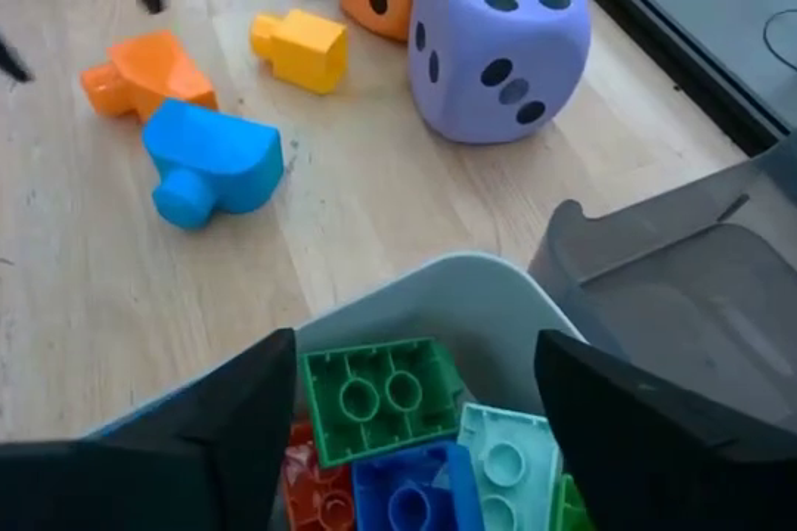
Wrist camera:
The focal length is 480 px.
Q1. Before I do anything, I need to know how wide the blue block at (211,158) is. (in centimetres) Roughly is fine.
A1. Best guess: 6 centimetres.

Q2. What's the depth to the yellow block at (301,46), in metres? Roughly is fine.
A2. It's roughly 0.28 metres from the lens.

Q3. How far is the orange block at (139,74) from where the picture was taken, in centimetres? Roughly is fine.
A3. I'd estimate 25 centimetres.

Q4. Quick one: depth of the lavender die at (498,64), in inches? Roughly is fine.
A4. It's about 9 inches away.

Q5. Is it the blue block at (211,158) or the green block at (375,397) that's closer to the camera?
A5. Should be the green block.

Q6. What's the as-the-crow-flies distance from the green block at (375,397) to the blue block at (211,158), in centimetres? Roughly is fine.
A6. I get 14 centimetres.

